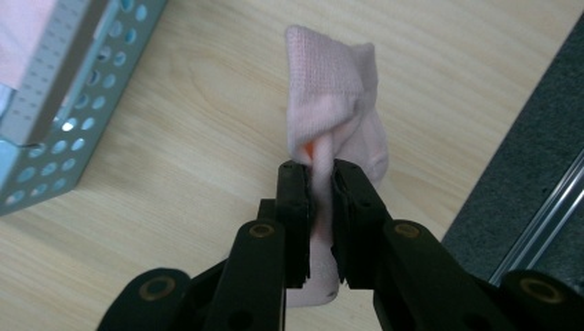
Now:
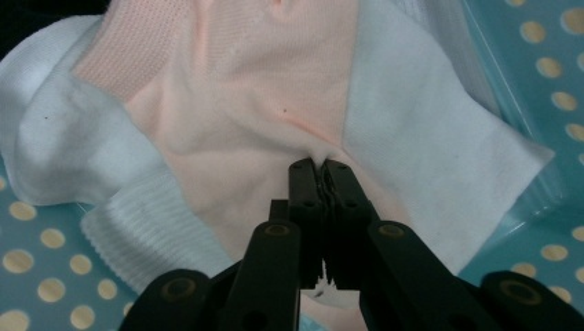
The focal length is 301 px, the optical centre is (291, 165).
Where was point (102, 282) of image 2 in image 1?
out of view
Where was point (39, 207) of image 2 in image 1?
out of view
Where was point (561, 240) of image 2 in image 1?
out of view
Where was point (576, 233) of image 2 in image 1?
out of view
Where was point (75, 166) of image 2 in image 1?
out of view
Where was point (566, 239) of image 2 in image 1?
out of view
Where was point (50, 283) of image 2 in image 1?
out of view
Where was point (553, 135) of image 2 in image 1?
out of view
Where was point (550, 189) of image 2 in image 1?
out of view
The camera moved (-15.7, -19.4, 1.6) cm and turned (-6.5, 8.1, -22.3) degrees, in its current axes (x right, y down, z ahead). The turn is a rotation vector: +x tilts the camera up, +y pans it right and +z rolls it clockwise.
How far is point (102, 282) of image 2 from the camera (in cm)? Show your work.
In image 1: out of view, so can't triangulate
Depth by eye ~ 12.6 cm
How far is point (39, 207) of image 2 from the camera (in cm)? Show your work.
In image 1: out of view, so can't triangulate
Depth by eye ~ 12.2 cm
